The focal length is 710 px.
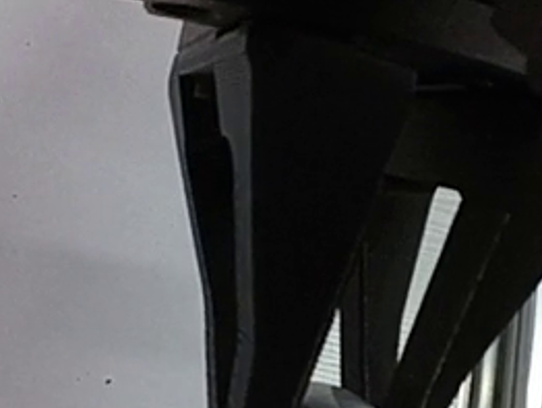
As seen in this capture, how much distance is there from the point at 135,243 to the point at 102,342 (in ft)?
0.168

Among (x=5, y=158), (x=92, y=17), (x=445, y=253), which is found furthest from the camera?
(x=92, y=17)

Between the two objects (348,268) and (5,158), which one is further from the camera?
(5,158)

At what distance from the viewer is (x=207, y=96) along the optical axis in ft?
0.397

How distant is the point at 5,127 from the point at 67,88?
0.039 m

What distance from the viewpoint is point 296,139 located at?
8.5cm

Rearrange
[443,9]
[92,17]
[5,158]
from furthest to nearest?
[92,17]
[5,158]
[443,9]

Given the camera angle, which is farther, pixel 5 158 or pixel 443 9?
pixel 5 158

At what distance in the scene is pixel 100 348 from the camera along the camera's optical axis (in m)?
0.326

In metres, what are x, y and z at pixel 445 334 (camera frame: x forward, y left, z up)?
(0.106, -0.027, -0.020)

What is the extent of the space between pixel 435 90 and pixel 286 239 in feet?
0.134

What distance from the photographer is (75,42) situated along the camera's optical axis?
1.220 feet

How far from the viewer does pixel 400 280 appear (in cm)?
12.6

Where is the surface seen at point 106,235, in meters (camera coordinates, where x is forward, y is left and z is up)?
(0.344, 0.082, -0.014)

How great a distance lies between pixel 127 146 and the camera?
360 millimetres

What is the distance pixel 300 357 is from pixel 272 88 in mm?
39

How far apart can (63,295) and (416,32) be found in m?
0.283

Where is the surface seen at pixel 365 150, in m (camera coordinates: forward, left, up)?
(0.087, -0.012, 0.007)

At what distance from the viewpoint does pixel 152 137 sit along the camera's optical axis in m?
0.363

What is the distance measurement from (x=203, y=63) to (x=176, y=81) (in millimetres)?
15

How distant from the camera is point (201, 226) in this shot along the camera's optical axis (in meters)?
0.126

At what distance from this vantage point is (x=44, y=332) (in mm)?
323

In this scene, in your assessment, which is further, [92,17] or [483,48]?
[92,17]
